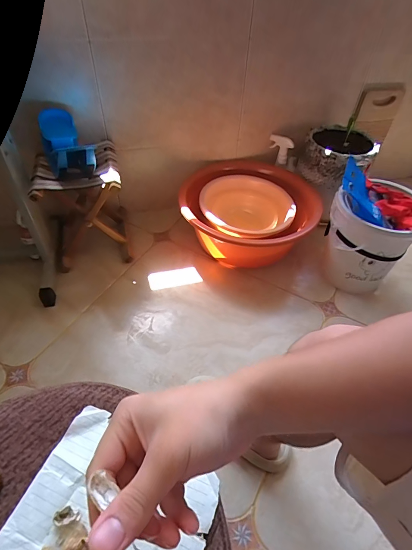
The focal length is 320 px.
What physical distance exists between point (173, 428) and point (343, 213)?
0.815 metres

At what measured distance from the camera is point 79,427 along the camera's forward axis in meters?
0.362

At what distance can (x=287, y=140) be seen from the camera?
114.4 centimetres

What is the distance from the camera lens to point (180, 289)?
99.1 centimetres

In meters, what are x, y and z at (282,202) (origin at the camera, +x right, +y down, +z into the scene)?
(0.272, -0.255, 1.136)

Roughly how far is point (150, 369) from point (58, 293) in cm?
37.1

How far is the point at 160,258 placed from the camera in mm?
1091

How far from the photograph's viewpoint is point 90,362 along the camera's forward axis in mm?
839

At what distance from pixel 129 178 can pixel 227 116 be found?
16.07 inches

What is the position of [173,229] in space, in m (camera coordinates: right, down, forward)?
(-0.119, -0.165, 1.179)

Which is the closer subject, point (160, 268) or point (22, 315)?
point (22, 315)

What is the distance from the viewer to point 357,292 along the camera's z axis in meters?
1.023

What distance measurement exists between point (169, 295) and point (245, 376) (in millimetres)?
750

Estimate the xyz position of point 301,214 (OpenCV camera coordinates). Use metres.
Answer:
(0.346, -0.217, 1.160)

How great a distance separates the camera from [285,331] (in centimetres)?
90.4

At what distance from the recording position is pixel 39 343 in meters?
0.851

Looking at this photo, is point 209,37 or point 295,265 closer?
point 209,37

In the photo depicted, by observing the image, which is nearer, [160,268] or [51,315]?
[51,315]

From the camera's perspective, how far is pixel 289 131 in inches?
49.46

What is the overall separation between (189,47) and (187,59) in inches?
1.16

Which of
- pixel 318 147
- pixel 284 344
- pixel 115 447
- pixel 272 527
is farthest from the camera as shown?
pixel 318 147

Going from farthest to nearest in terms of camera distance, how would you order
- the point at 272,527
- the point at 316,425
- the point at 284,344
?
the point at 284,344
the point at 272,527
the point at 316,425

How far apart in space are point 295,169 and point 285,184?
0.185 metres
